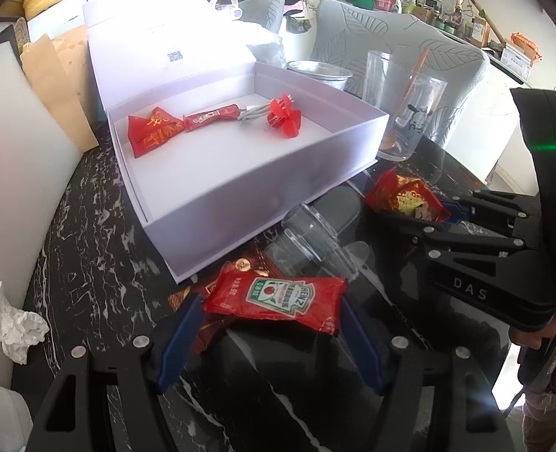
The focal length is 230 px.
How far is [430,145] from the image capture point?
274 mm

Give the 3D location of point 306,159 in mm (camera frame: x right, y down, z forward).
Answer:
(19, -44, 150)

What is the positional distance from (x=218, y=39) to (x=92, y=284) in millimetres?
355

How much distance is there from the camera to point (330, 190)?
200mm

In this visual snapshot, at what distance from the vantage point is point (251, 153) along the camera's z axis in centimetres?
22.5

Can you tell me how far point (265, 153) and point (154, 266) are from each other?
14.7 cm

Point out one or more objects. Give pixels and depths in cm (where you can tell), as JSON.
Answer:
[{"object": "red folded packet", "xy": [154, 132], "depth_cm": 21.8}, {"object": "open white box", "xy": [242, 152], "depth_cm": 22.6}, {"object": "crumpled tissue", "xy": [11, 320]}, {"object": "clear plastic holder", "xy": [318, 241]}, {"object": "ketchup packet", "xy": [278, 299], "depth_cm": 11.2}, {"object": "dark marbled bench", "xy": [90, 228], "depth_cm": 16.7}]

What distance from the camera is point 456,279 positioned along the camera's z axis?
0.09m

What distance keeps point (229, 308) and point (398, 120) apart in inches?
8.56

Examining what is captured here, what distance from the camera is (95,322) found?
0.388 ft

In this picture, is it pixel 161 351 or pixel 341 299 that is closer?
pixel 161 351

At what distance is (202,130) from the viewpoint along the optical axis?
252 millimetres

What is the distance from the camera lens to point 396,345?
0.07 metres

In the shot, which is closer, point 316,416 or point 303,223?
point 316,416

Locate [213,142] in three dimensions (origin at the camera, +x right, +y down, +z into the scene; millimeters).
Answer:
(-70, -91, 237)

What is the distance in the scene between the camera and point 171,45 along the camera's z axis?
0.23m

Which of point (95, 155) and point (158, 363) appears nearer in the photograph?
point (158, 363)

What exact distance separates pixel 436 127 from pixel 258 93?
14.28 inches
